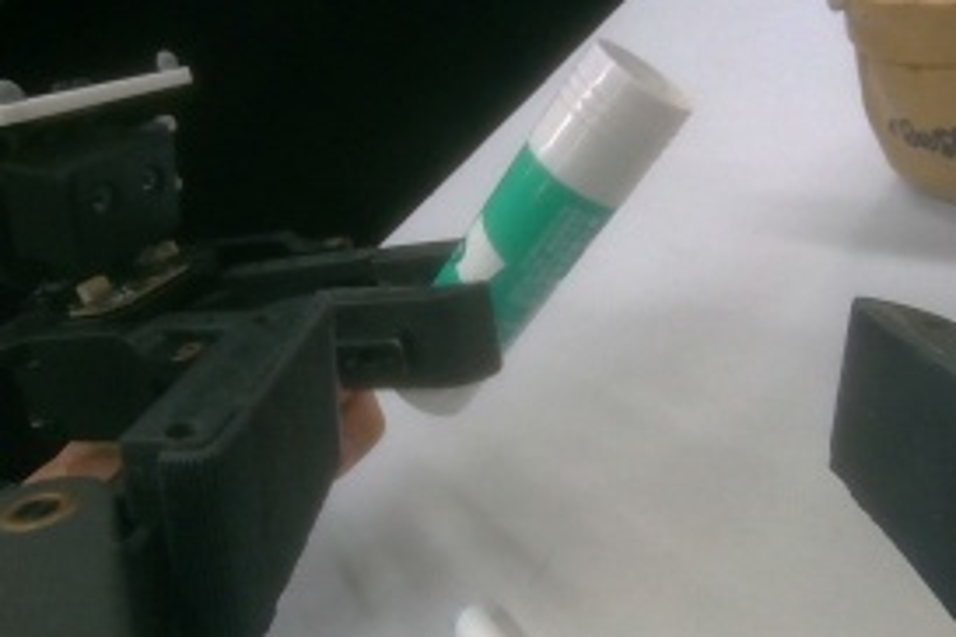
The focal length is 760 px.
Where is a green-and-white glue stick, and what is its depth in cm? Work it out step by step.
Pixel: (607, 124)
Edges: (487, 282), (649, 66)
Size in the image = √((649 - 487)² + (282 - 66)²) = 270 px
True size ≈ 5.8 cm
Depth = focal length · true size / size in the image = 760 · 5.8 / 270 = 16.3 cm
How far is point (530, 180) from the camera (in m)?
0.166
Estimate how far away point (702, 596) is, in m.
0.198
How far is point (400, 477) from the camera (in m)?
0.318
